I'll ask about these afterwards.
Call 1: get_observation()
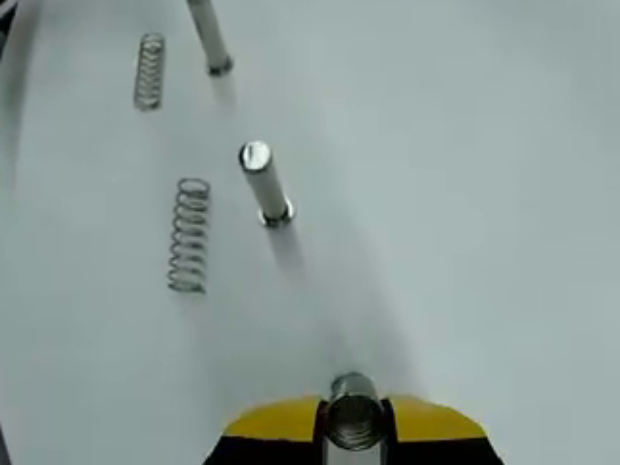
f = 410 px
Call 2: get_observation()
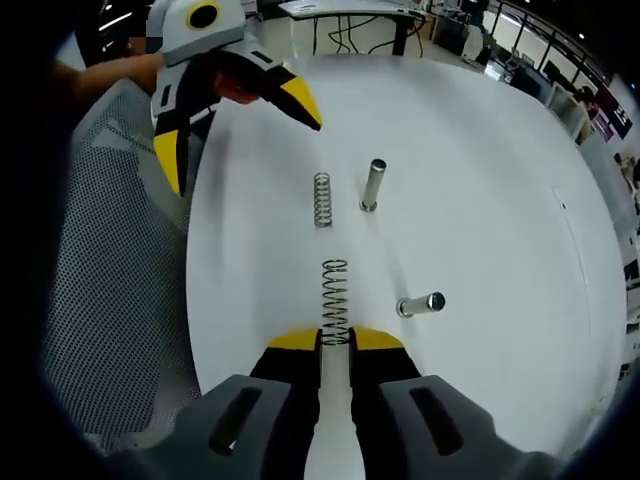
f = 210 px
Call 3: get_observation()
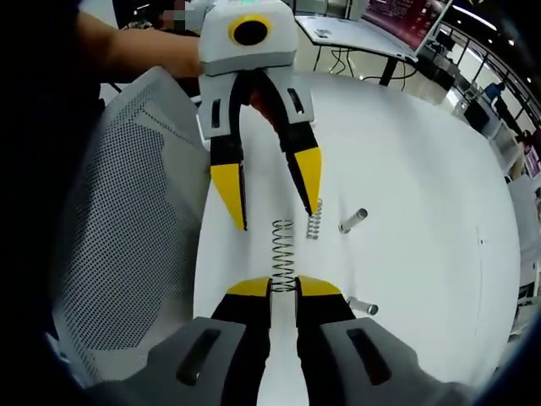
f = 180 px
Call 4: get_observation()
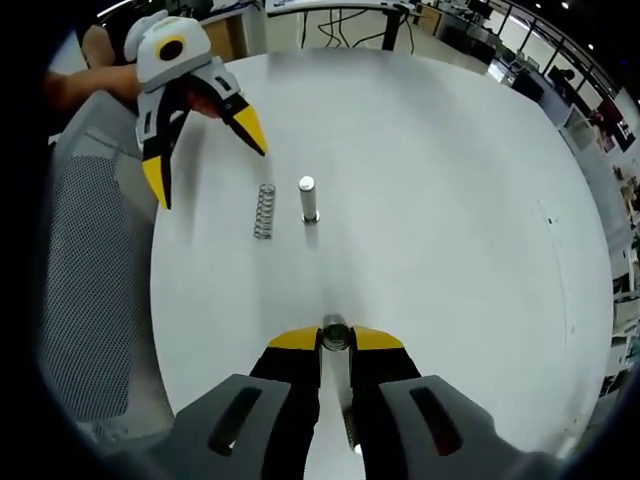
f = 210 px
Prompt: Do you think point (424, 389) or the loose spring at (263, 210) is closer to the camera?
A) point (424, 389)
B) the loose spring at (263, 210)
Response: A

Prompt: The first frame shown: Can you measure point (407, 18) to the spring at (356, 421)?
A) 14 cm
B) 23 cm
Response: B

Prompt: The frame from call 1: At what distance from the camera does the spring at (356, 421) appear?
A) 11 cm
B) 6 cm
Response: A

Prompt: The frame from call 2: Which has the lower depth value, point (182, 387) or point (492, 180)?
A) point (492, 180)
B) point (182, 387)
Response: B

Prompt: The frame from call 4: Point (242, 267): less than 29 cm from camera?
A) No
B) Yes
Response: B

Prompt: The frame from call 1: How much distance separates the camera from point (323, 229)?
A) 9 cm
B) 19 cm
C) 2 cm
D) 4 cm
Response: B

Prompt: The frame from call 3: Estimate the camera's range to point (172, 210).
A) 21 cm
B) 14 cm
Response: A

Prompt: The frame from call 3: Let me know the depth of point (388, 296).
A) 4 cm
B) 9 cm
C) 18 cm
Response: C

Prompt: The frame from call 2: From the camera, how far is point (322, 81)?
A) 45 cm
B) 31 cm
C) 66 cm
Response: B

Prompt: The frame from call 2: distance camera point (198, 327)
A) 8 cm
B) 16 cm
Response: B

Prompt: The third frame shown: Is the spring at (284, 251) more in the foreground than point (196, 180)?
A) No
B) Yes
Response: B

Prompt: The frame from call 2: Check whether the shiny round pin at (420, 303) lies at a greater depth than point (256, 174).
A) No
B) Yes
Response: A

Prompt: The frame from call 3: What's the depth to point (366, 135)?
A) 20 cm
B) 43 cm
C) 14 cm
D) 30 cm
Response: D

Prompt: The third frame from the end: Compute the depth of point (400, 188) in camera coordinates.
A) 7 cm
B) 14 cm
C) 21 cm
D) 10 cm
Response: C

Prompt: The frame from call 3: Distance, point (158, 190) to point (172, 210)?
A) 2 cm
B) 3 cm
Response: B

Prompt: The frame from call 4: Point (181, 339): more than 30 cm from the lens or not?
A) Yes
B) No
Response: B

